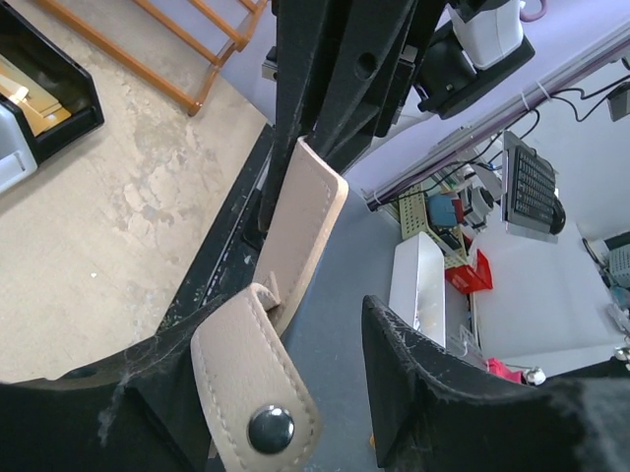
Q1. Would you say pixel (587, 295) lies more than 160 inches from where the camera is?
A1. No.

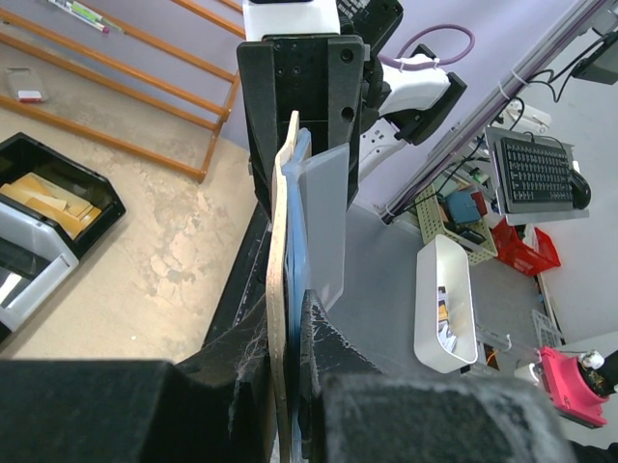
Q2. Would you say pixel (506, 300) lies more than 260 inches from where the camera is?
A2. No.

